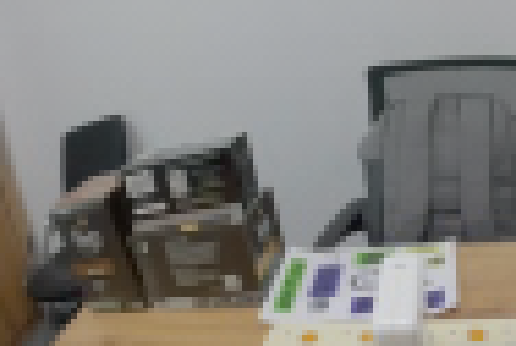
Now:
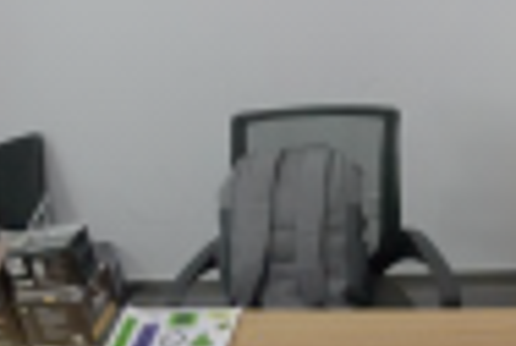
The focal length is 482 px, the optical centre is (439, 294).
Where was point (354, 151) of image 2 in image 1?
[510, 101]
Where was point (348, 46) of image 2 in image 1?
[466, 11]
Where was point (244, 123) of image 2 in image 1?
[382, 76]
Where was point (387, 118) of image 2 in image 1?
out of view
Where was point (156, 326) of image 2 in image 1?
[339, 266]
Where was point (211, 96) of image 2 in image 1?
[318, 66]
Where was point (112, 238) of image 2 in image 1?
hidden
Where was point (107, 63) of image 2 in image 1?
[196, 36]
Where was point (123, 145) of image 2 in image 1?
[218, 123]
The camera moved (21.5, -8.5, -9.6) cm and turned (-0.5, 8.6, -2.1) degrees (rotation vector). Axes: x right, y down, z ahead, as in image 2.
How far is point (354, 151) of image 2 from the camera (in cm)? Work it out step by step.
In image 1: (510, 101)
Lens distortion: too large to triangulate
Estimated depth ≈ 108.7 cm
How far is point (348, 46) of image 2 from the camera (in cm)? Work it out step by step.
In image 1: (466, 11)
Lens distortion: too large to triangulate
Estimated depth ≈ 139.8 cm
